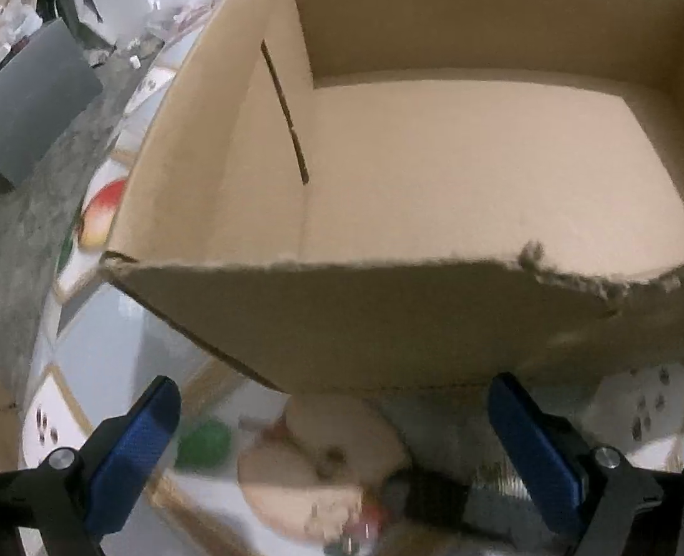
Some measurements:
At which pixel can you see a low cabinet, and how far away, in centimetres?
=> not found
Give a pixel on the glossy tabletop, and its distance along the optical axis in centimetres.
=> 133,351, 16.6cm
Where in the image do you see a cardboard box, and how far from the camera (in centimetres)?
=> 457,158, 19.2cm
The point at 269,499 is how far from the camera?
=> ~13.2cm
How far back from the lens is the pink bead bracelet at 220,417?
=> not found
